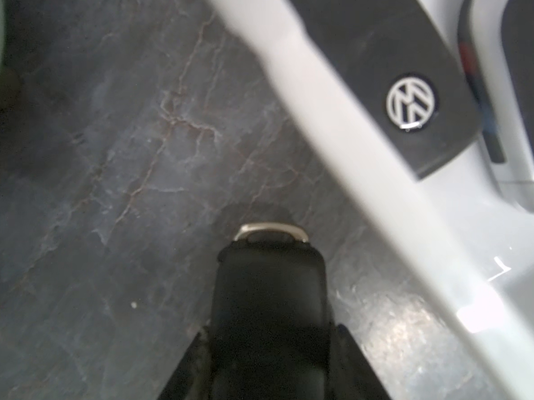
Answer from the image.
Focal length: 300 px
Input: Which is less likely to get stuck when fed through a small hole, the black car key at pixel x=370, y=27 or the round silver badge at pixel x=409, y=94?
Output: the round silver badge
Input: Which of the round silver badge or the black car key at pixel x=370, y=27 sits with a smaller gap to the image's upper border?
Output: the black car key
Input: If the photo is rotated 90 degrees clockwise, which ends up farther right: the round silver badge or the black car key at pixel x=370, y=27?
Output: the black car key
